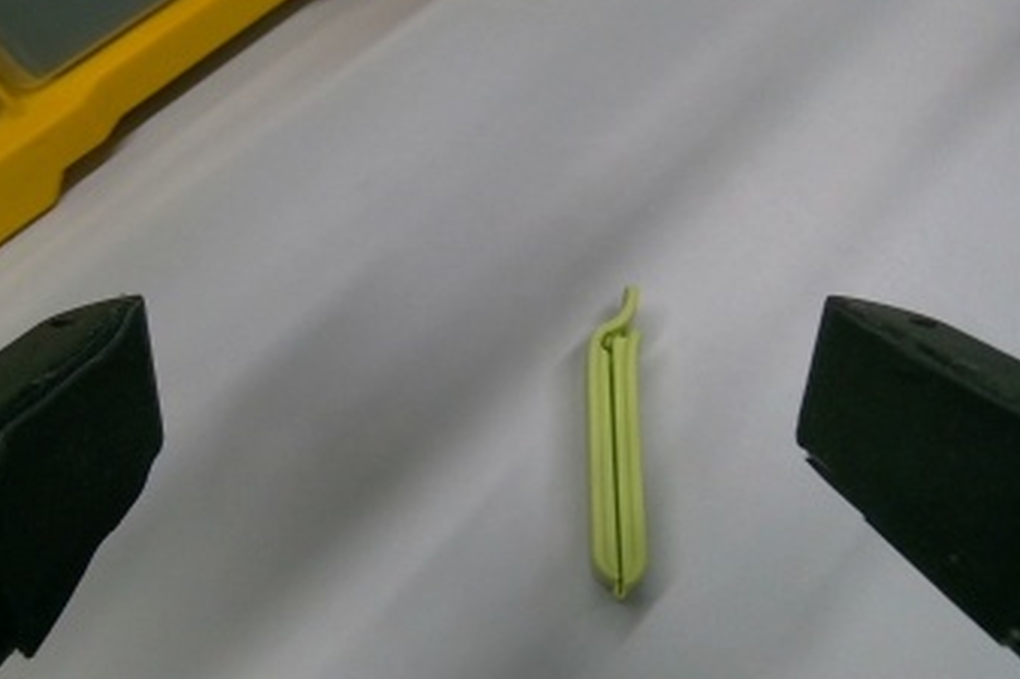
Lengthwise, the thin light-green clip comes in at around 2.4 in.
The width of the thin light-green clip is 0.4 in.
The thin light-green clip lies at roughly 5.2 in from the camera.
